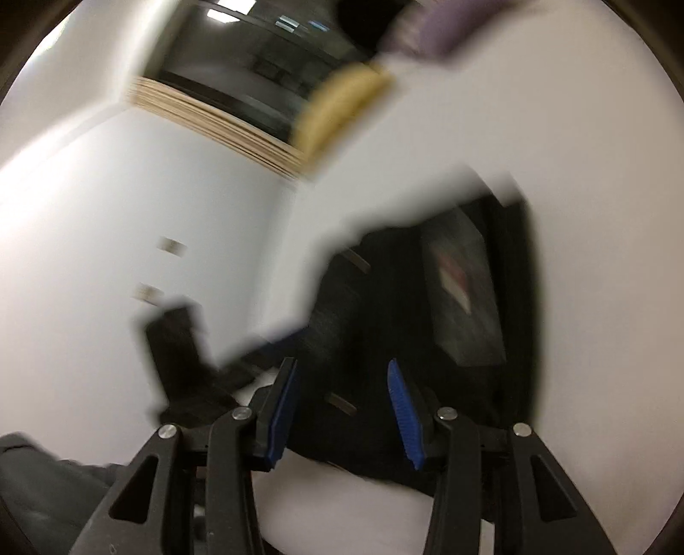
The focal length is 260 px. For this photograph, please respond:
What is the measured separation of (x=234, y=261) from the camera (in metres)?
1.754

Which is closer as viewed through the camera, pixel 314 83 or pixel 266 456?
pixel 266 456

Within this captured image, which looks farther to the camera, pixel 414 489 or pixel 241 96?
pixel 241 96

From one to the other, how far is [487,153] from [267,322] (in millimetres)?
510

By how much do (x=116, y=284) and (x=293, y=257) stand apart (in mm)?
1299

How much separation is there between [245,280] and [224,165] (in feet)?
4.137

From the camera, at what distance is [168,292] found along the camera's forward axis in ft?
4.341

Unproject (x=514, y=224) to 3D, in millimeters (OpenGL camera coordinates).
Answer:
(147, 62, -185)

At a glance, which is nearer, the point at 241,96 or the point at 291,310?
the point at 291,310

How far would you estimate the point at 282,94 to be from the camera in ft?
8.067

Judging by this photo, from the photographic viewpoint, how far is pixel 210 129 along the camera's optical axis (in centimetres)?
201.8

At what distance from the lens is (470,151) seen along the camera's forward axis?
0.267 meters

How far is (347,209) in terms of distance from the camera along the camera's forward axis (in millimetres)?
457

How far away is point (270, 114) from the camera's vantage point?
249.4 centimetres

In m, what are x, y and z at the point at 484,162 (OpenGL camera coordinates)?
(0.164, 0.156, -0.244)

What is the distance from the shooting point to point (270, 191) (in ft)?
7.833

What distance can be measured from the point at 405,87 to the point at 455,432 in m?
0.740
